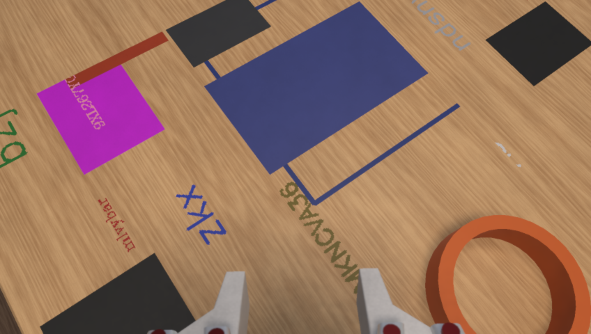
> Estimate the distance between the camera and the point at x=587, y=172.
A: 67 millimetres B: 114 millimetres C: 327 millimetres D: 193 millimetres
C: 327 millimetres
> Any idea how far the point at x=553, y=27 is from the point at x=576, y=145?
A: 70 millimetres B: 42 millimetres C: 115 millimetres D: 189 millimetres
C: 115 millimetres
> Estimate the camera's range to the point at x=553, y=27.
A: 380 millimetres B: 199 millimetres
A: 380 millimetres
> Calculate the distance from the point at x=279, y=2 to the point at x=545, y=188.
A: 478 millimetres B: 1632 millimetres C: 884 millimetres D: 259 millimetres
D: 259 millimetres
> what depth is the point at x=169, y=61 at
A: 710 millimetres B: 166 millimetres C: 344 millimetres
C: 344 millimetres
